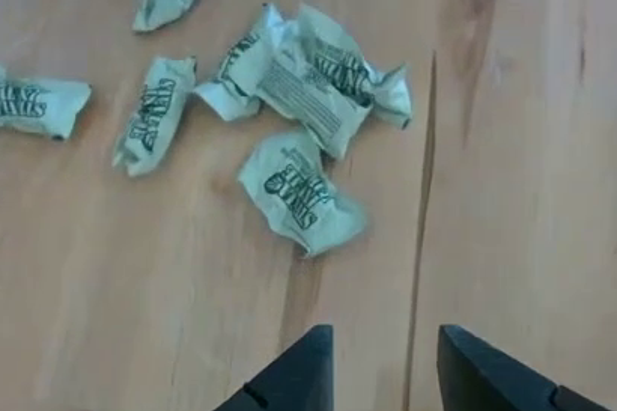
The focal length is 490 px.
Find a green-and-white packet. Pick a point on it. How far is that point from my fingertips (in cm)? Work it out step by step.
Where the fingertips would meet: at (396, 353), depth ≈ 10.9 cm
Green-and-white packet: at (143, 143), depth ≈ 18.4 cm
Ahead = object depth - fingertip depth = 18.4 - 10.9 = 7.5 cm
Right of the fingertips ≈ -8.8 cm
Down from the fingertips ≈ -6.6 cm
Straight-line distance = √(ahead² + right² + down²) = √(7.5² + (-8.8)² + (-6.6)²) = 13.3 cm
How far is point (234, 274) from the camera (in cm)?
17.6
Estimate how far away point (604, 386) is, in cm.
15.0
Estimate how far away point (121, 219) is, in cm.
18.7
